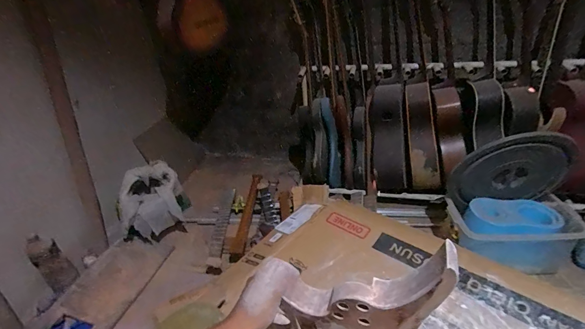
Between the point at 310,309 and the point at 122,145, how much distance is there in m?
1.316

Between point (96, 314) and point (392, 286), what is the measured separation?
4.065 feet

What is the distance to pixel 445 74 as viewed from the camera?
1438 mm

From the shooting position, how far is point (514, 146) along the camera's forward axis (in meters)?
1.078

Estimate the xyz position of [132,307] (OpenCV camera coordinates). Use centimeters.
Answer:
(-62.4, 55.9, 123.0)

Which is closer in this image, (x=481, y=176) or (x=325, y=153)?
(x=481, y=176)

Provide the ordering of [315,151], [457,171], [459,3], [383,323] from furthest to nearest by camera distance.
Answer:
[315,151], [459,3], [457,171], [383,323]

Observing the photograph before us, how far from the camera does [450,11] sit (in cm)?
134.7

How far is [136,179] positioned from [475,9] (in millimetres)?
1677

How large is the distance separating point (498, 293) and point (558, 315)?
4.12 inches

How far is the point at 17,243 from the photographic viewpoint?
1.186 metres

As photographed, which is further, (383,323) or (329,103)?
(329,103)

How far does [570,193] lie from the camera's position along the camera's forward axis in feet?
4.474

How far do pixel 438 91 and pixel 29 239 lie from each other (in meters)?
1.803

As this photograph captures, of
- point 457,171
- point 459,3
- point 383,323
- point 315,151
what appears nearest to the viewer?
point 383,323

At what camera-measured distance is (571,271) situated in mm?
1194

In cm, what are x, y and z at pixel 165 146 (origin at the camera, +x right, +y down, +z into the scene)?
(-81.2, -11.5, 200.9)

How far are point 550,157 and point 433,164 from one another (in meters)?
0.396

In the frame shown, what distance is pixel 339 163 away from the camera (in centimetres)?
160.8

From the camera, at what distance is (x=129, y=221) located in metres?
1.346

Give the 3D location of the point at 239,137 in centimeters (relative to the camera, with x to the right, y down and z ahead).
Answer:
(-34.1, -17.6, 202.5)

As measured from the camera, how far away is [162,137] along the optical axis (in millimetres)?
1988

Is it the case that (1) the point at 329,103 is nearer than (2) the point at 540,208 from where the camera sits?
No
